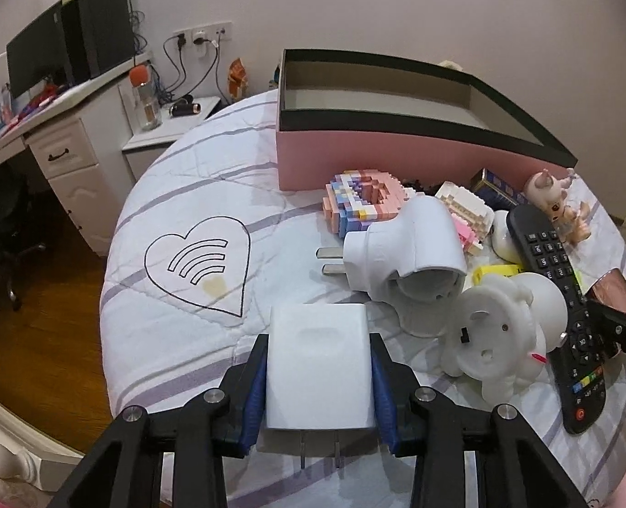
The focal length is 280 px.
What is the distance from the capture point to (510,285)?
0.283 ft

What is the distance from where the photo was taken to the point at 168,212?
168 mm

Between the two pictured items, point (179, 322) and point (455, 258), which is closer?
point (455, 258)

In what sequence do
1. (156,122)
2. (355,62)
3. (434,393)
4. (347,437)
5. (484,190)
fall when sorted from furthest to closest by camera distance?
(156,122) → (355,62) → (484,190) → (347,437) → (434,393)

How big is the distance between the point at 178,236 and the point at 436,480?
16.7 cm

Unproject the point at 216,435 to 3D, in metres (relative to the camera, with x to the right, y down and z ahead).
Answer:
(-0.026, 0.048, 0.060)

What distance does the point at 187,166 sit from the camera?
0.667ft

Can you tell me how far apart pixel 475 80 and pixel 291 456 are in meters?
0.47

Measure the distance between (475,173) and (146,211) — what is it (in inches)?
9.55

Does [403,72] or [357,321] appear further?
[403,72]

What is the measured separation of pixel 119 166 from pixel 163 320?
0.98 m

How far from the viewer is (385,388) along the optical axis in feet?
0.26

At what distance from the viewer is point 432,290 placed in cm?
11.8

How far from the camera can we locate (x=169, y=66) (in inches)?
34.71

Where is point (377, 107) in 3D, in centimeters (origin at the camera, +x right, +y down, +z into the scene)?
(7.4, -17.3, 29.3)

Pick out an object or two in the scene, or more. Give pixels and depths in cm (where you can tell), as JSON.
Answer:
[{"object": "white plug adapter", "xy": [410, 252], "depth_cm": 10.3}, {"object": "black remote", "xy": [583, 356]}, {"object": "white charger block", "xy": [318, 362], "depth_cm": 9.9}]

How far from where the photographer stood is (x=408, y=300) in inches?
4.88

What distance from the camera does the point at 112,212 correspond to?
0.84m
